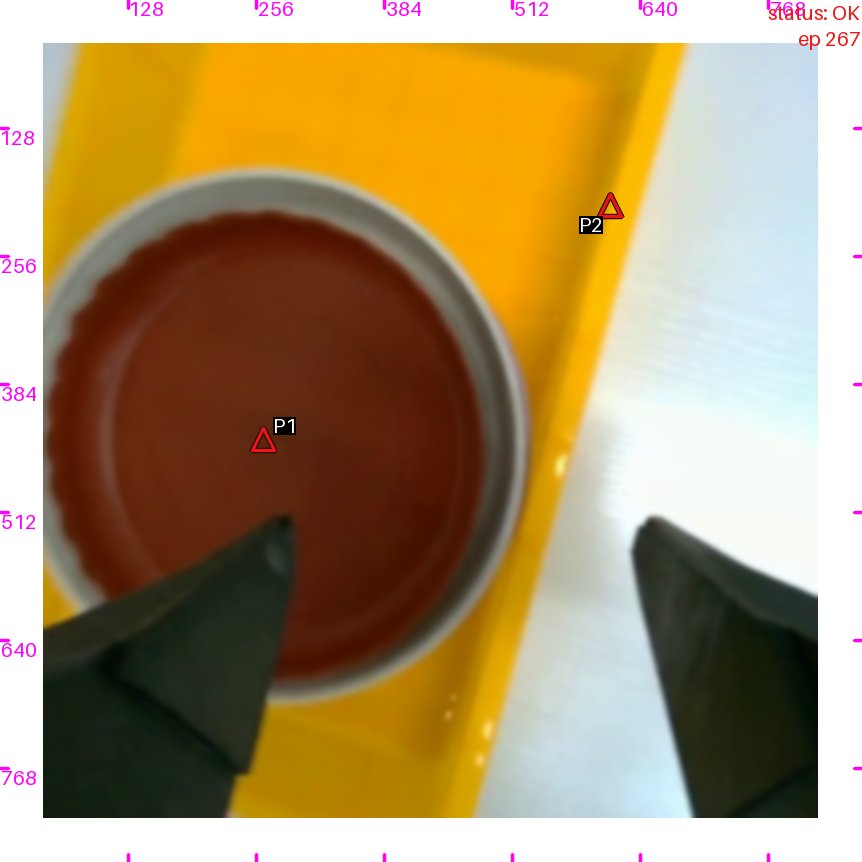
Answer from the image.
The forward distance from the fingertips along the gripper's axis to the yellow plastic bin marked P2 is 142 mm.
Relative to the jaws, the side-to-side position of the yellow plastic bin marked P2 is 55 mm to the right.
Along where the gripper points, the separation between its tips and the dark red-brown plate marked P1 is 84 mm.
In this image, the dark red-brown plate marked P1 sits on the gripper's left.
